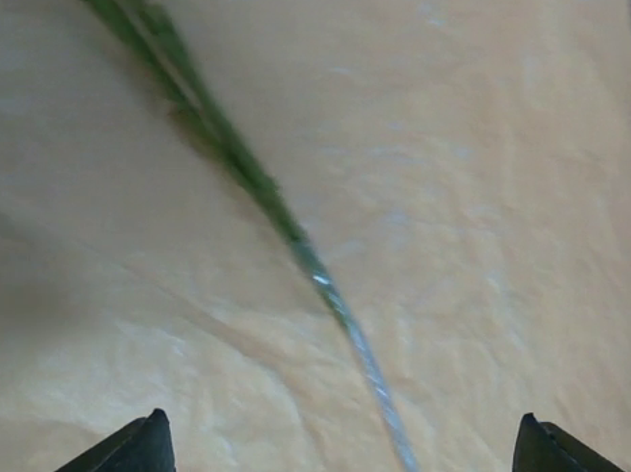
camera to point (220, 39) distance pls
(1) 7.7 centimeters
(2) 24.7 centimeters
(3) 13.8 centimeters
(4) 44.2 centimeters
3
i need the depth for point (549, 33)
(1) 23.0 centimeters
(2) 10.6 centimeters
1
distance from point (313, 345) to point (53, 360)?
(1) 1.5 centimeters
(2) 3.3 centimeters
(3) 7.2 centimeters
3
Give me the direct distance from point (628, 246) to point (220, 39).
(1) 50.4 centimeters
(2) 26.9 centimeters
2
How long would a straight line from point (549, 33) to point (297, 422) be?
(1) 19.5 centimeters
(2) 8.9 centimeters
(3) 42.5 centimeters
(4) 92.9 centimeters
1
